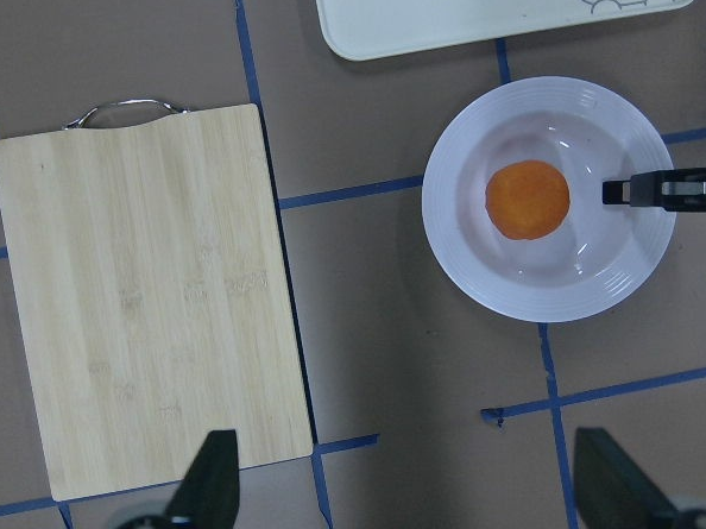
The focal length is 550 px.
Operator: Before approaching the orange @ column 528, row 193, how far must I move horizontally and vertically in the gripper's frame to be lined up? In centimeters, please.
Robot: right: 13.6 cm, up: 6.6 cm
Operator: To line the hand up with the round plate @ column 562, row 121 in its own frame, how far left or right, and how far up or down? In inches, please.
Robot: right: 6.9 in, up: 5.2 in
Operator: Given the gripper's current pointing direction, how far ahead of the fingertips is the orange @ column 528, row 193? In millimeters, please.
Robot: 341 mm
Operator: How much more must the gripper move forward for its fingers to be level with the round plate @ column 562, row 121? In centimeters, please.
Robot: 37.1 cm
